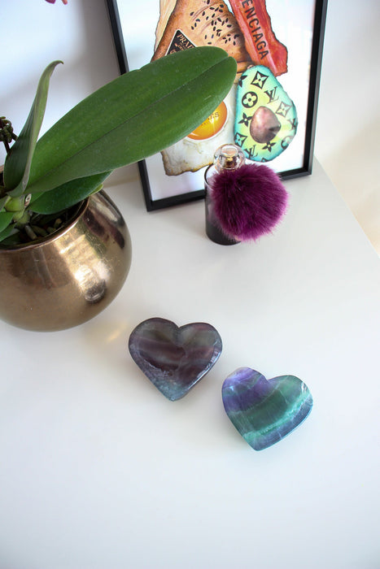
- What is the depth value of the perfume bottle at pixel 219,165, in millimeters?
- From the lens, the perfume bottle at pixel 219,165 is about 793 millimeters away.
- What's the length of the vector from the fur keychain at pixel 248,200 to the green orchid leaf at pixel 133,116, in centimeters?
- A string stretched from the fur keychain at pixel 248,200 to the green orchid leaf at pixel 133,116 would measure 16.6 centimeters.
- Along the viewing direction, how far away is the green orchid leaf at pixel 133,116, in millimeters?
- Seen from the camera, the green orchid leaf at pixel 133,116 lies at a depth of 660 millimeters.
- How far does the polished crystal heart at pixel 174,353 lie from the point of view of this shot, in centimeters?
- The polished crystal heart at pixel 174,353 appears at a camera distance of 73.8 centimeters.
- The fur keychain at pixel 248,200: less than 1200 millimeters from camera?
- Yes.
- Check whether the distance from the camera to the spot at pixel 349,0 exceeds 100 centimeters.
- No.
